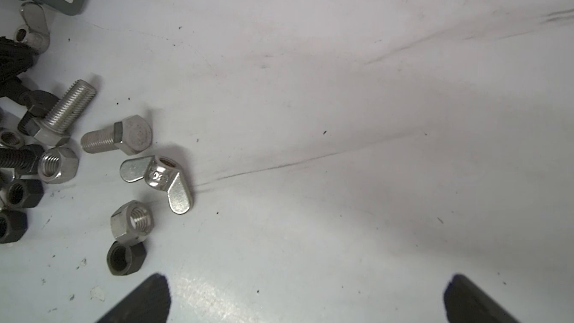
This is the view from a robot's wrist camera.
**Question:** How far from the camera would you say the loose screws at column 66, row 114 is, in meters? Just the number.
**Answer:** 0.221

**Question:** The loose screws at column 66, row 114 sits on which side of the fingers, left or right?
**Answer:** left

